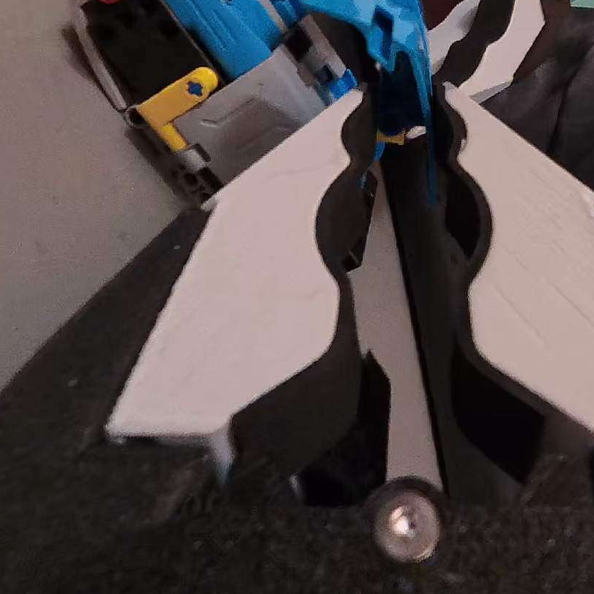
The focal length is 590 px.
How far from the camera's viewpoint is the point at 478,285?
79 millimetres

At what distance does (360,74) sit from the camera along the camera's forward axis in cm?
17.8

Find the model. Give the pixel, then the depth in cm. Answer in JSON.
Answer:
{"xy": [199, 43], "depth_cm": 16.0}

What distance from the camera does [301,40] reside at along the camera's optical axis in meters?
0.167

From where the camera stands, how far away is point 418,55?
0.113 meters

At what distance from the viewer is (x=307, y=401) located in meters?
0.075

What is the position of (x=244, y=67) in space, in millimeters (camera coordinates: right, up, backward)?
(-14, 64, -160)

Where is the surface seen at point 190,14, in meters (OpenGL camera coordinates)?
(-0.028, 0.076, -0.153)

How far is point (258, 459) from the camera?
2.65 inches

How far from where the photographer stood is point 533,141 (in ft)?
1.276

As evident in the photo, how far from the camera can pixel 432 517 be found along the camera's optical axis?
0.058 metres
